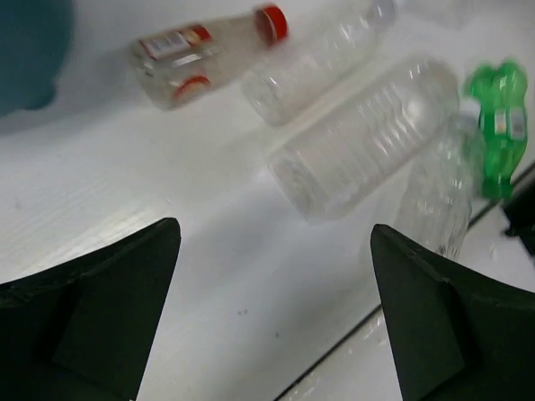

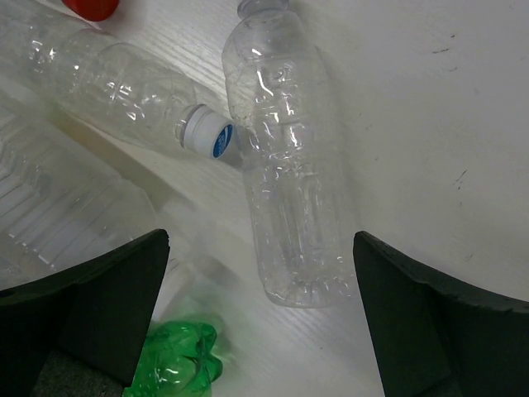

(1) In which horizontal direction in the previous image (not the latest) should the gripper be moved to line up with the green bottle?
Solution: right
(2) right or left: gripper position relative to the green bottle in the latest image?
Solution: right
